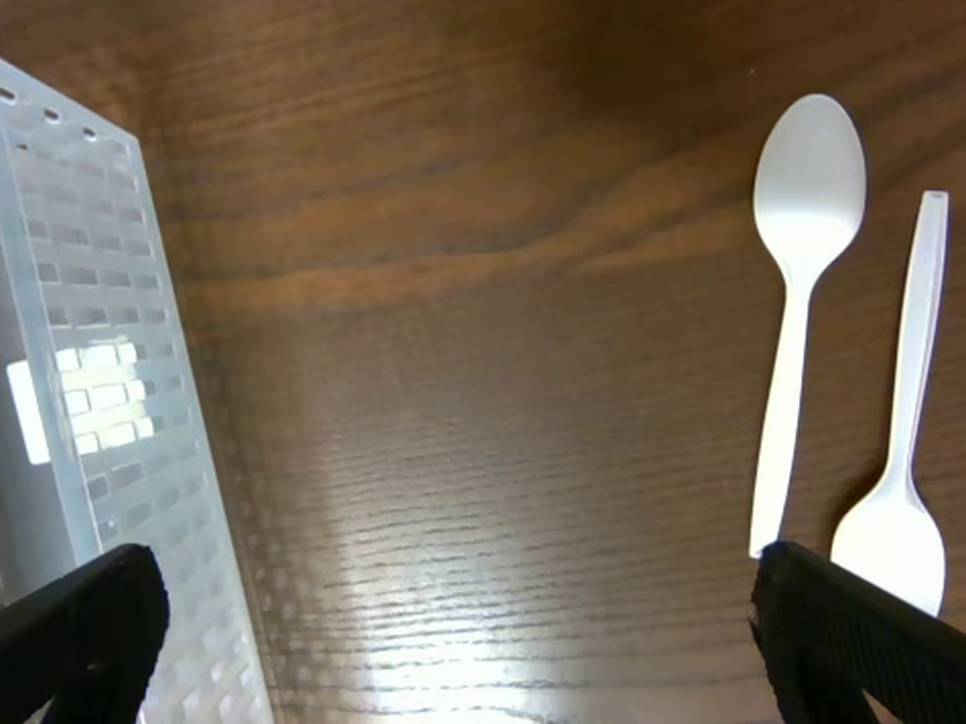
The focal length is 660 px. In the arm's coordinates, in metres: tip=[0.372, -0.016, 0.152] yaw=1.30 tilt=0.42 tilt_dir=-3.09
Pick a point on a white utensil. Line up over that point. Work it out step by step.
White utensil: pixel (887, 544)
Where the gripper would land: (508, 431)
Error right in the picture: about 0.135 m
Error up in the picture: about -0.037 m
Picture right, in the arm's axes = (cos(yaw), sin(yaw)) = (cos(1.30), sin(1.30)) = (0.267, 0.964)
Picture up, in the arm's axes = (-sin(yaw), cos(yaw)) = (-0.964, 0.267)
Move = error right * picture right + error up * picture up = 0.135 * (0.267, 0.964) + (-0.037) * (-0.964, 0.267) = (0.072, 0.120) m
Goal = tip + move = (0.372, -0.016) + (0.072, 0.120) = (0.444, 0.104) m
Length of the move = sqrt(0.072^2 + 0.120^2) = 0.140 m
Lined up to begin with (within 0.02 m)? 0.140 >= 0.02, so no
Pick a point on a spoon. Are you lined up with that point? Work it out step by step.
Spoon: pixel (810, 179)
Where the gripper would land: (508, 431)
Error right in the picture: about 0.106 m
Error up in the picture: about 0.093 m
Picture right, in the arm's axes = (cos(yaw), sin(yaw)) = (cos(1.30), sin(1.30)) = (0.267, 0.964)
Picture up, in the arm's axes = (-sin(yaw), cos(yaw)) = (-0.964, 0.267)
Move = error right * picture right + error up * picture up = 0.106 * (0.267, 0.964) + 0.093 * (-0.964, 0.267) = (-0.061, 0.127) m
Goal = tip + move = (0.372, -0.016) + (-0.061, 0.127) = (0.311, 0.111) m
Length of the move = sqrt((-0.061)^2 + 0.127^2) = 0.141 m
Lined up (within 0.02 m)? 0.141 >= 0.02, so no
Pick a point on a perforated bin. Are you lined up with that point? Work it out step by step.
Perforated bin: pixel (9, 447)
Where the gripper would land: (508, 431)
Error right in the picture: about -0.218 m
Error up in the picture: about -0.013 m
Picture right, in the arm's axes = (cos(yaw), sin(yaw)) = (cos(1.30), sin(1.30)) = (0.267, 0.964)
Picture up, in the arm's axes = (-sin(yaw), cos(yaw)) = (-0.964, 0.267)
Move = error right * picture right + error up * picture up = -0.218 * (0.267, 0.964) + (-0.013) * (-0.964, 0.267) = (-0.046, -0.214) m
Goal = tip + move = (0.372, -0.016) + (-0.046, -0.214) = (0.326, -0.230) m
Length of the move = sqrt((-0.046)^2 + (-0.214)^2) = 0.219 m
Lined up (within 0.02 m)? 0.219 >= 0.02, so no
